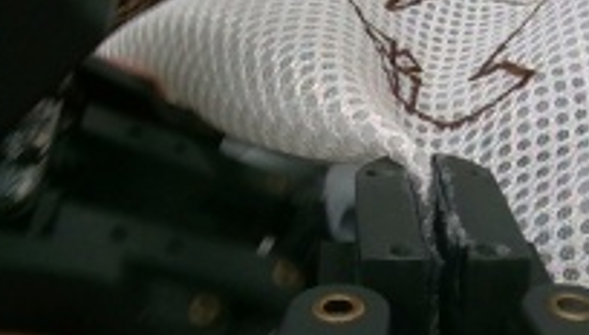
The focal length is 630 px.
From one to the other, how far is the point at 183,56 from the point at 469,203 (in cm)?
8.8

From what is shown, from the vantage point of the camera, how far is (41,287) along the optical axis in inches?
4.07

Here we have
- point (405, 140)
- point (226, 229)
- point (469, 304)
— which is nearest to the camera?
point (469, 304)

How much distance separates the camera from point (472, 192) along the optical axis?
8.8 centimetres

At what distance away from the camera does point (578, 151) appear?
0.345 ft

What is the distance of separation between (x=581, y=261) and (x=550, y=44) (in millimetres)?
58

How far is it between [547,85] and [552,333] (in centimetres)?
7.3

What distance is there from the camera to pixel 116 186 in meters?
0.14

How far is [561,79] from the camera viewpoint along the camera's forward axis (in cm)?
12.1

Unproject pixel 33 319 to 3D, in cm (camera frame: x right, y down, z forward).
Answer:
(-4.1, 2.4, 10.6)

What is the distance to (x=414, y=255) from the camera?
0.246ft

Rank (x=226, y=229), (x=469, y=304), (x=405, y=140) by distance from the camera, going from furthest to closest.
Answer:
1. (x=226, y=229)
2. (x=405, y=140)
3. (x=469, y=304)

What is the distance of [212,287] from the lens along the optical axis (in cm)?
11.7

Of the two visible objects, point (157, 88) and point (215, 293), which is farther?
point (157, 88)

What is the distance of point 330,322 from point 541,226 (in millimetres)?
49

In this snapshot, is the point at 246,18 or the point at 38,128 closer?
the point at 38,128

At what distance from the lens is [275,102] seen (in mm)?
128

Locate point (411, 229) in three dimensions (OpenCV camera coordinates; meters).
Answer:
(0.015, 0.008, 0.080)

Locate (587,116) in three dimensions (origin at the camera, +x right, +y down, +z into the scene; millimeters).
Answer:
(54, -9, 110)

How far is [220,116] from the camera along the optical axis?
140 mm

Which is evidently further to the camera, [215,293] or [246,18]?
[246,18]

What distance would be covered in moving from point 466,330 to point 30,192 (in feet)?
0.25
